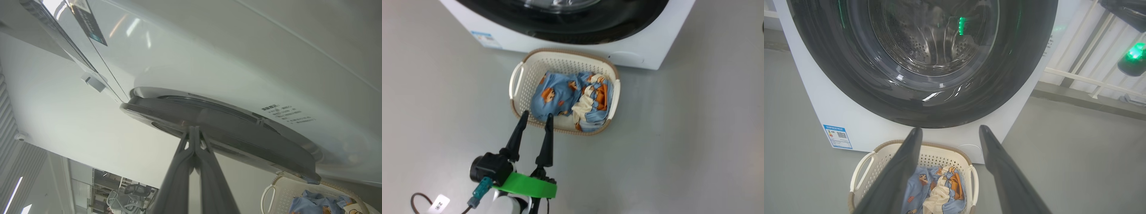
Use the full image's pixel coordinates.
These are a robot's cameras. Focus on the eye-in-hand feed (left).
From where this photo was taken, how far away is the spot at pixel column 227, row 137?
0.156 m.
